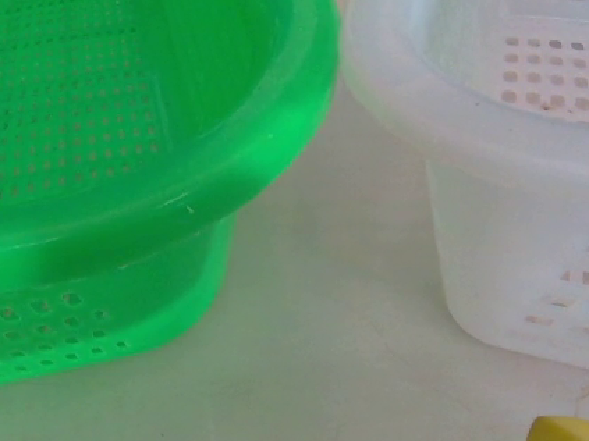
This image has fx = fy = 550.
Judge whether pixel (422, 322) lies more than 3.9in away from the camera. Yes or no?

Yes

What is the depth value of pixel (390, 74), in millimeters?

93mm

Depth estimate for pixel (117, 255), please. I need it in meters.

0.084m

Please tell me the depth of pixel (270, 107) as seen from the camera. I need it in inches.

3.7in

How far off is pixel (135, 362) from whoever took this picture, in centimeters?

16.7cm

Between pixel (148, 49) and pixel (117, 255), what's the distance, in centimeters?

22.1cm

